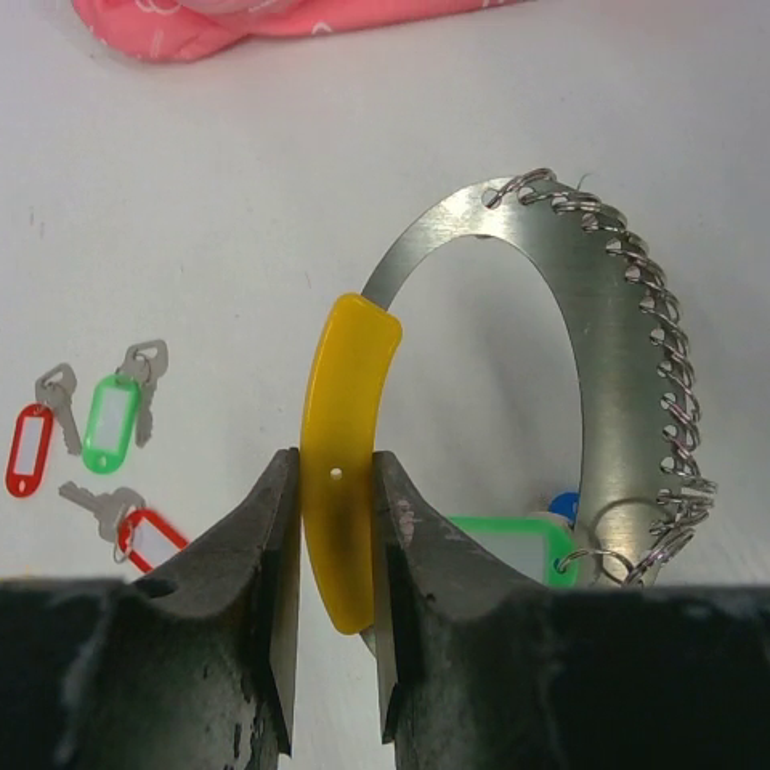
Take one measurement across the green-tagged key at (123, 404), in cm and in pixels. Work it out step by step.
True size: about 6.4 cm
Edge pixels: (108, 472), (138, 344)
Size in the image = sqrt((138 - 108)^2 + (472 - 344)^2) = 131 px
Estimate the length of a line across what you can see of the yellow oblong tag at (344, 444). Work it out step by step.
True size: about 7.5 cm
Edge pixels: (329, 612), (359, 296)
Size in the image = sqrt((359 - 329)^2 + (612 - 296)^2) = 317 px
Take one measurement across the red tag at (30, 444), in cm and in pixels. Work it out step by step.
True size: about 4.7 cm
Edge pixels: (19, 495), (39, 404)
Size in the image = sqrt((39 - 19)^2 + (495 - 404)^2) = 93 px
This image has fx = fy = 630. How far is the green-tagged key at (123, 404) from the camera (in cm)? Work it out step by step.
Distance = focal length * true size / size in the image = 630 * 6.4 / 131 = 30.8 cm
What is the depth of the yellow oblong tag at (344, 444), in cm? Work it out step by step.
Distance = focal length * true size / size in the image = 630 * 7.5 / 317 = 14.9 cm
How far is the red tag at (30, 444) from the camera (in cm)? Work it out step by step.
Distance = focal length * true size / size in the image = 630 * 4.7 / 93 = 31.8 cm
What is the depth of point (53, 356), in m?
0.330
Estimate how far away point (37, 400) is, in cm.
32.5
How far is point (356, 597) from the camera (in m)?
0.147
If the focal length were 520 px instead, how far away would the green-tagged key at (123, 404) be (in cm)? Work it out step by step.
Distance = focal length * true size / size in the image = 520 * 6.4 / 131 = 25.4 cm
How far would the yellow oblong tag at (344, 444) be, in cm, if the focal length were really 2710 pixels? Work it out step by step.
Distance = focal length * true size / size in the image = 2710 * 7.5 / 317 = 64.1 cm
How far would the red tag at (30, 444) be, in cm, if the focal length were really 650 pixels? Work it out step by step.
Distance = focal length * true size / size in the image = 650 * 4.7 / 93 = 32.8 cm
